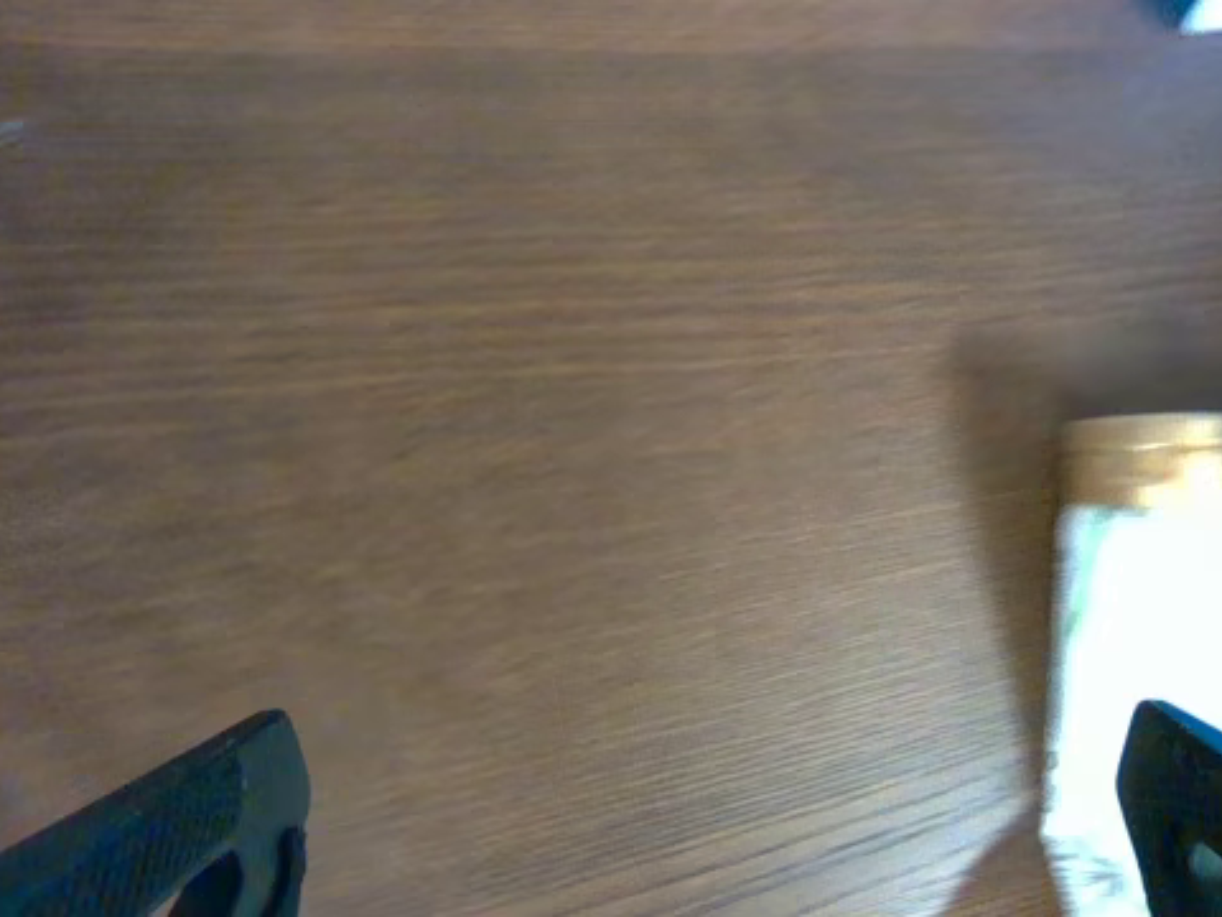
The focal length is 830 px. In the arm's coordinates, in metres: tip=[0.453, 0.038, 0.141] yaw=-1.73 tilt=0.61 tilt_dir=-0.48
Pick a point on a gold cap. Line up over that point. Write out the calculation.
Gold cap: at (1149, 459)
Where the gripper would land: (601, 635)
Offset right in the picture ≈ 0.156 m
Offset up in the picture ≈ 0.052 m
Picture right, in the arm's axes = (cos(yaw), sin(yaw)) = (cos(-1.73), sin(-1.73)) = (-0.159, -0.987)
Picture up, in the arm's axes = (-sin(yaw), cos(yaw)) = (0.987, -0.159)
Move = offset right × picture right + offset up × picture up = 0.156 × (-0.159, -0.987) + 0.052 × (0.987, -0.159) = (0.027, -0.162) m
Target = tip + move = (0.453, 0.038) + (0.027, -0.162) = (0.480, -0.124) m
Length of the move = √(0.027² + (-0.162)²) = 0.164 m
Lined up before moving (within 0.02 m)? 0.164 ≥ 0.02, so no
